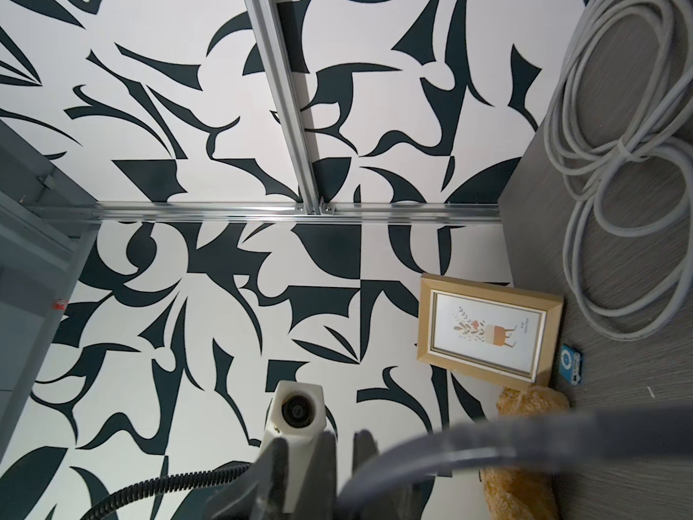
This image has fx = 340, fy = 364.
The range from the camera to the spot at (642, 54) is 12.5 in.
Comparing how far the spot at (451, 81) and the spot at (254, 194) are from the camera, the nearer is the spot at (451, 81).
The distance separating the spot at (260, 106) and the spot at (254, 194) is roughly 9.3 in.
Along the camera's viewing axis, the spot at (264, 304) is 27.8 in out.
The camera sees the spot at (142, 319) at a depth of 27.9 in.
